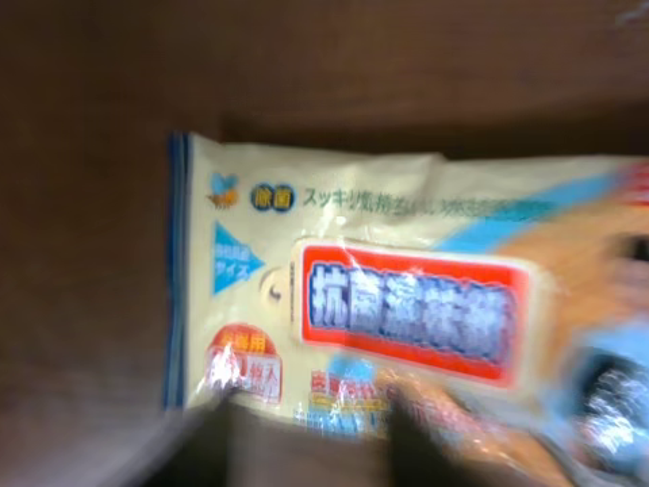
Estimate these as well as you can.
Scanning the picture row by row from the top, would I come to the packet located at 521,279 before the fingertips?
Yes.
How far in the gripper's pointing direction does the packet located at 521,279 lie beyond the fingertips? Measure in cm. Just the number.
6.0
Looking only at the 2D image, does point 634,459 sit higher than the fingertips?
No.
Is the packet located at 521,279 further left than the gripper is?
No.
